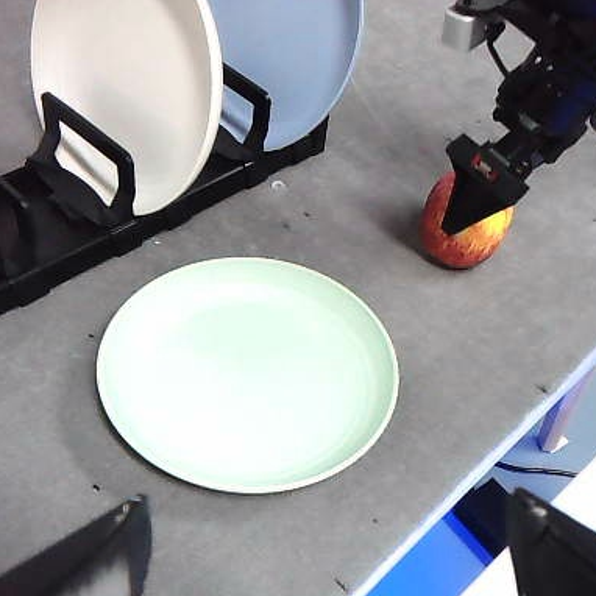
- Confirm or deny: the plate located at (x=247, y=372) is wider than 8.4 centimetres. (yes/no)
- yes
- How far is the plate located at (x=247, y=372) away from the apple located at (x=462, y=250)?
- 20.2 centimetres
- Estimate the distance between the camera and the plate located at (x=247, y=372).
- 49.6 centimetres
